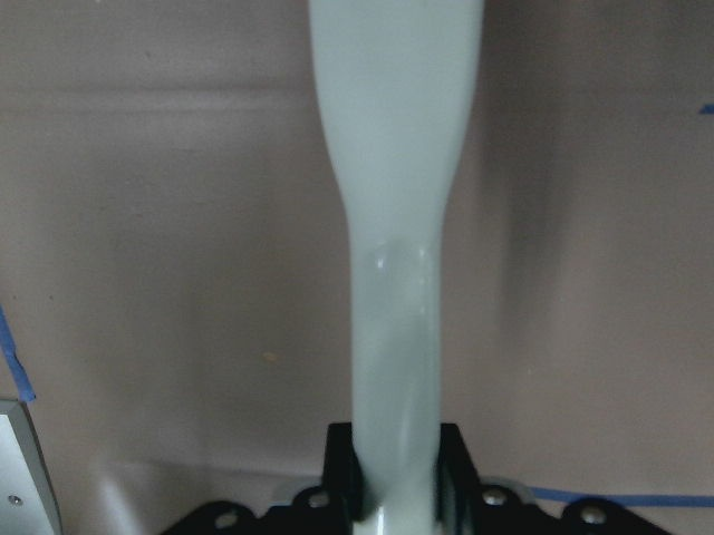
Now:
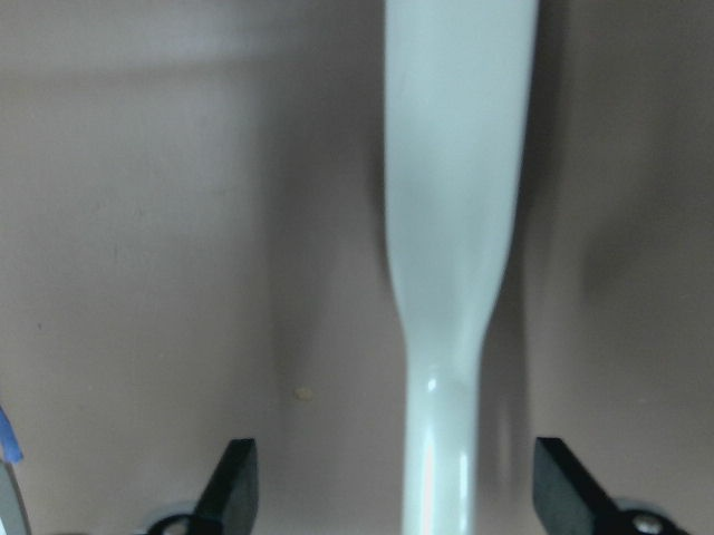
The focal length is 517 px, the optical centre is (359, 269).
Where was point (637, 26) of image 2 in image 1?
[572, 73]
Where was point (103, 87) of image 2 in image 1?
[94, 91]
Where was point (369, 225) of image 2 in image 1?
[336, 227]
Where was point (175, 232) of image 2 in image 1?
[160, 224]
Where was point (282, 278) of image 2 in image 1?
[257, 268]
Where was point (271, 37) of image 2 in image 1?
[252, 58]
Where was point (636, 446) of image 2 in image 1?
[552, 417]
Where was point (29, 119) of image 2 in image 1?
[22, 116]
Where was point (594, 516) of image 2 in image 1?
on the gripper
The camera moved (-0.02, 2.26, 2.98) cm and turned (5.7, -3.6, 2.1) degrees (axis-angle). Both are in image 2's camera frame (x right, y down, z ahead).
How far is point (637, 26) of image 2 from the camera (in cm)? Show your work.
Match in image 1: (572, 73)
Lens distortion: small
Corrected for the turn = (572, 73) rotated by (-5.7, 3.6, -2.1) degrees = (597, 117)
Parallax in y = 117 - 26 = 91 px
Pixels from centre = 117 - 269 = -152 px
Depth = (focal length × move down - pixels from centre × move ahead) / parallax = (517 × 2.26 - (-152) × 2.98) / 91 = (1168.42 - (-452.96)) / 91 = 1621.38 / 91 = 17.8 cm
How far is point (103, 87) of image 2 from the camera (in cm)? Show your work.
Match in image 1: (94, 91)
Lens distortion: small
Corrected for the turn = (94, 91) rotated by (-5.7, 3.6, -2.1) degrees = (135, 160)
Parallax in y = 160 - 87 = 73 px
Pixels from centre = 160 - 269 = -109 px
Depth = (focal length × move down - pixels from centre × move ahead) / parallax = (517 × 2.26 - (-109) × 2.98) / 73 = (1168.42 - (-324.82)) / 73 = 1493.24 / 73 = 20.5 cm
